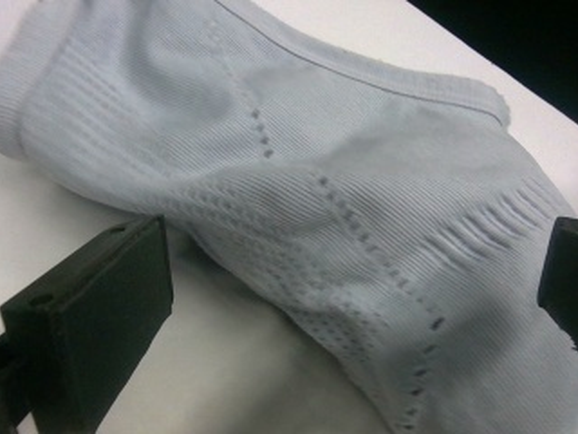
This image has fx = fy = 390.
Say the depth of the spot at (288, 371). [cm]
Approximately 14.2 cm
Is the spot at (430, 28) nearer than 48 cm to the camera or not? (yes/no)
Yes
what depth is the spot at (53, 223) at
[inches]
Approximately 6.0 in
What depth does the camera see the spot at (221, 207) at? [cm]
Approximately 10.8 cm
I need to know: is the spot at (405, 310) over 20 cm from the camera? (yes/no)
No
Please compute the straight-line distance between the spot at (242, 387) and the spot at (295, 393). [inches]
Approximately 0.7 in
